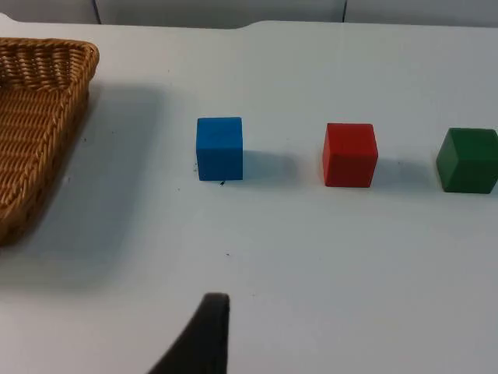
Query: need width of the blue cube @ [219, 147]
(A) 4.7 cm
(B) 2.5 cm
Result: A
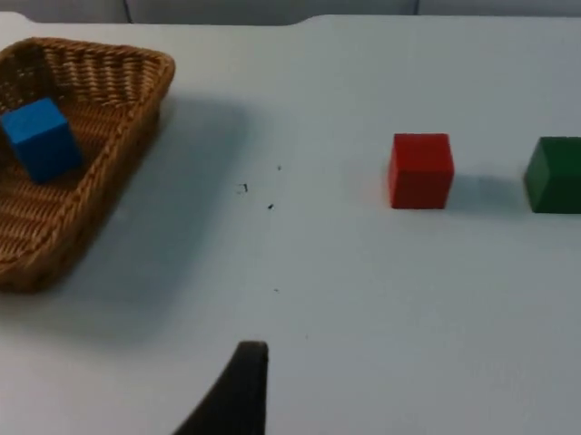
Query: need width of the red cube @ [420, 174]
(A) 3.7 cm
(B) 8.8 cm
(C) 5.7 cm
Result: C
